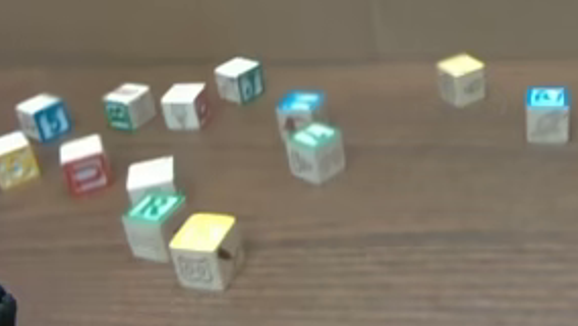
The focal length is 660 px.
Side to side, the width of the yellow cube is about 38 millimetres.
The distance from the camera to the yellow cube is 370 millimetres.
